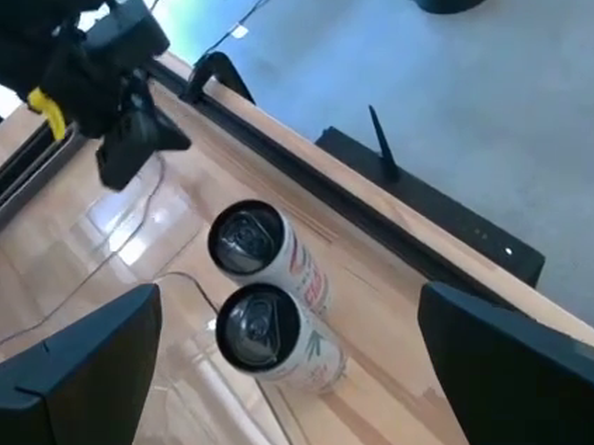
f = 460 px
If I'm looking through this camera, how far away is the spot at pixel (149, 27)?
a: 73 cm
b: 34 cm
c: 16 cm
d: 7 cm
b
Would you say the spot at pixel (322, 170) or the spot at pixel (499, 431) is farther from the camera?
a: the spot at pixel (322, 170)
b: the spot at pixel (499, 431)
a
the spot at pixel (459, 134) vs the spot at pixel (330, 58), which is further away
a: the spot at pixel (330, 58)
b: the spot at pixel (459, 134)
a
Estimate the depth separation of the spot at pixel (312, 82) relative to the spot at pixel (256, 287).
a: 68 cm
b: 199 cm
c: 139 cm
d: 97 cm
c
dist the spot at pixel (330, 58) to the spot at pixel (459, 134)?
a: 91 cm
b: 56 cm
b
